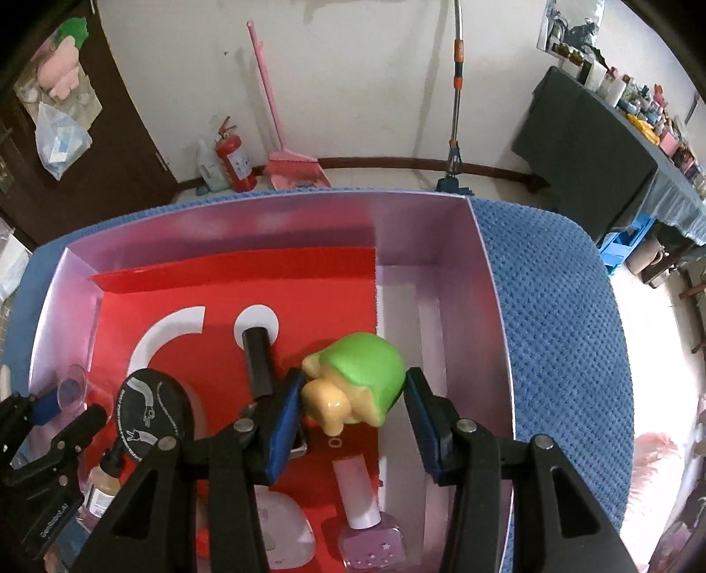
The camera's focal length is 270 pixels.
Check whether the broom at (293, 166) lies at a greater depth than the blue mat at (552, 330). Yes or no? yes
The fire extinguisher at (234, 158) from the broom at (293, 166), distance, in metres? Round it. Roughly 0.28 metres.
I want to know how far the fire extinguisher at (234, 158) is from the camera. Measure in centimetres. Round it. Roughly 100 centimetres from the viewpoint.
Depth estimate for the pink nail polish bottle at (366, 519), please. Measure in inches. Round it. Its depth is about 4 inches.
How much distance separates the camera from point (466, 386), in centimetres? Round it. The camera is 12 centimetres from point (466, 386).
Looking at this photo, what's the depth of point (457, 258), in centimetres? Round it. Close to 13 centimetres.
